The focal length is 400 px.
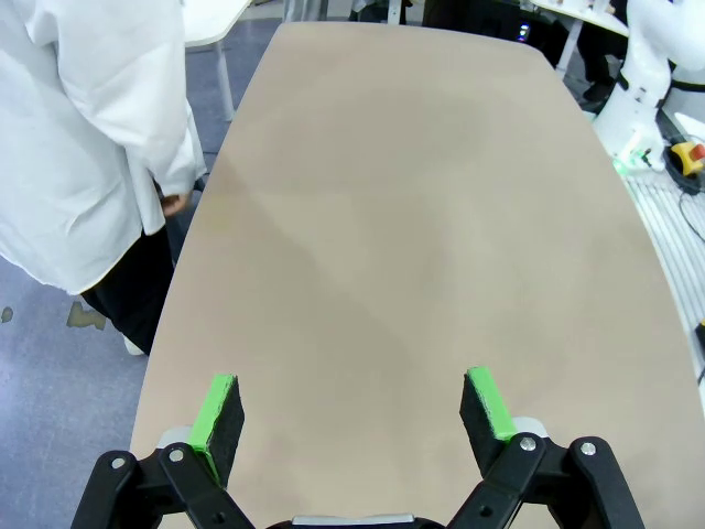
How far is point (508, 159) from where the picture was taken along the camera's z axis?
512 mm

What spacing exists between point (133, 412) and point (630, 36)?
5.581 feet

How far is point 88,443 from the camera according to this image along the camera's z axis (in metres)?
1.049

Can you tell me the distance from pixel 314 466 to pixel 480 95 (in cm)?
60.4

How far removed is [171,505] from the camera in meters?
0.087

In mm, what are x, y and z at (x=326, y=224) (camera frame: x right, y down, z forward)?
(-27, -52, 432)

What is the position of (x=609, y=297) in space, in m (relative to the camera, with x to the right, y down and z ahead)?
(0.296, 0.029, 0.392)

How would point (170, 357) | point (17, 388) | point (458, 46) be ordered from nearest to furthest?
point (170, 357)
point (458, 46)
point (17, 388)

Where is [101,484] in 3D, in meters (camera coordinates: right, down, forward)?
(-0.060, 0.051, 0.073)

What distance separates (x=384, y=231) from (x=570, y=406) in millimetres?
262

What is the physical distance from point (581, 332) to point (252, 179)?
16.29 inches

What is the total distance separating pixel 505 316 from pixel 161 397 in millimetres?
334

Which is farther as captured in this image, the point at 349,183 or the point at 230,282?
the point at 349,183

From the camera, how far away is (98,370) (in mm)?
1195

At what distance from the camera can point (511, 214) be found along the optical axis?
0.454 meters

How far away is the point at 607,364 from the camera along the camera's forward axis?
34.6cm

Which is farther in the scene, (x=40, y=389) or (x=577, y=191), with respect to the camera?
(x=40, y=389)

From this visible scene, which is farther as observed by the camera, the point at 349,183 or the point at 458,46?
the point at 458,46

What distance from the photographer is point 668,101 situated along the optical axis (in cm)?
228.8

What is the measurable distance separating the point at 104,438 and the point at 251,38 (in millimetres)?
2732

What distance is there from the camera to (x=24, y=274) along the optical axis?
4.576 ft

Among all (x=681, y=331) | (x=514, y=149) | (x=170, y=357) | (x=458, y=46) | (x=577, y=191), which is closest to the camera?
(x=170, y=357)

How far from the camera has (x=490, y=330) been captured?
0.367 meters
